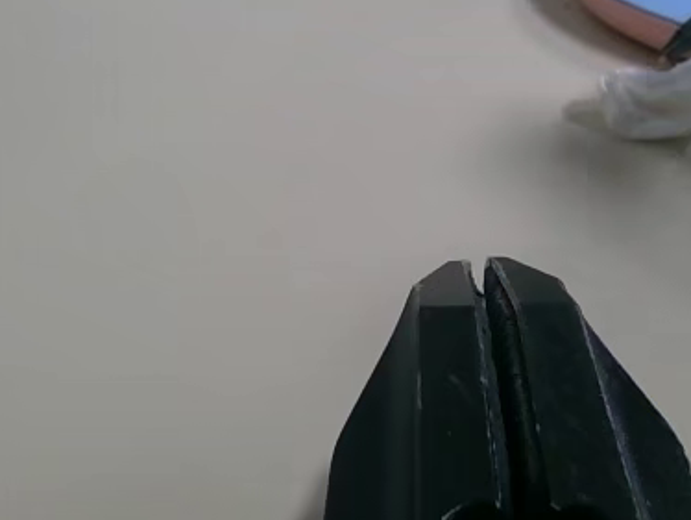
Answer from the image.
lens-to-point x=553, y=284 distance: 8.1 centimeters
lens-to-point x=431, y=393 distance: 6.6 centimeters
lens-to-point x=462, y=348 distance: 7.1 centimeters
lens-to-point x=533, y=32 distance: 41.3 centimeters
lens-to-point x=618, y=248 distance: 26.4 centimeters
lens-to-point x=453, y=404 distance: 6.5 centimeters
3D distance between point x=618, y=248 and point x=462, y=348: 21.3 centimeters
